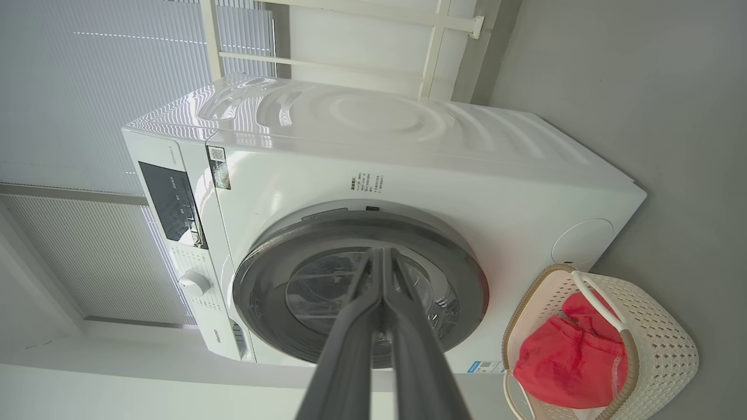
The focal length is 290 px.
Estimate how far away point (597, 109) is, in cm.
60.4
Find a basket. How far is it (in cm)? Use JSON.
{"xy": [660, 346], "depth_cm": 35.6}
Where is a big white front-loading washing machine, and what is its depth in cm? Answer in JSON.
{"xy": [299, 172], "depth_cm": 41.8}
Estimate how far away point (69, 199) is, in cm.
142.3
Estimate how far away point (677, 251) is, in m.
0.426
